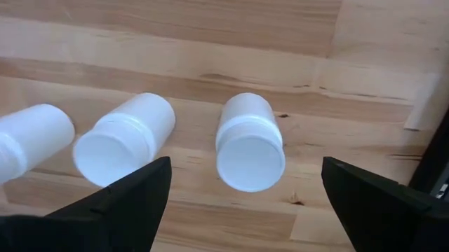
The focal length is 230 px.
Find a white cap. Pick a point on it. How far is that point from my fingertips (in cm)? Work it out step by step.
Where the fingertips would meet: at (250, 164), depth ≈ 10.9 cm
White cap: at (121, 144), depth ≈ 11.5 cm
Ahead = object depth - fingertip depth = 11.5 - 10.9 = 0.6 cm
Right of the fingertips ≈ -6.5 cm
Down from the fingertips ≈ -0.9 cm
Straight-line distance = √(ahead² + right² + down²) = √(0.6² + (-6.5)² + (-0.9)²) = 6.6 cm
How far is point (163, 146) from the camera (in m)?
0.195
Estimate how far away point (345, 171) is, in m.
0.089
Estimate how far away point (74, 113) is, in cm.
18.6
